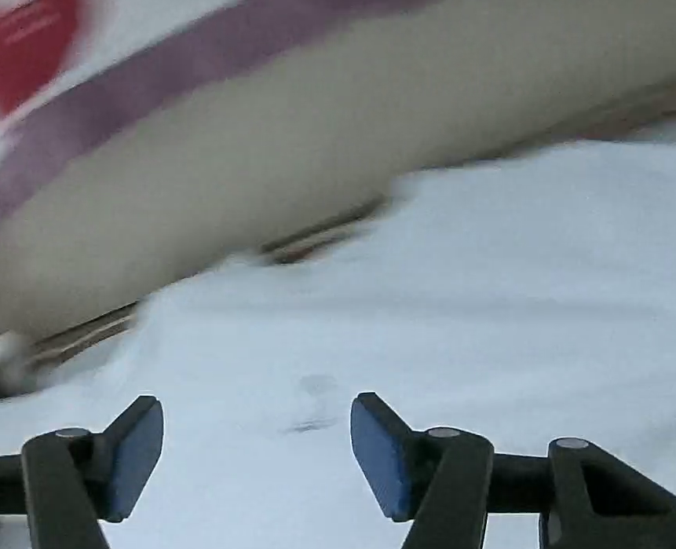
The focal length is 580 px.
foreground pick, point (425, 393) vs point (124, 98) ... Point (425, 393)
distance between point (214, 425) and point (24, 199) ... 29.7cm
depth of point (210, 506) ... 38.0cm
point (176, 87) distance from viewpoint ... 40.6cm
point (214, 425) distance from viewpoint ... 42.7cm
point (440, 180) camera range ... 43.4cm
point (440, 180)–point (210, 506) distance ... 29.1cm
range point (124, 98) to point (425, 393) ... 30.9cm
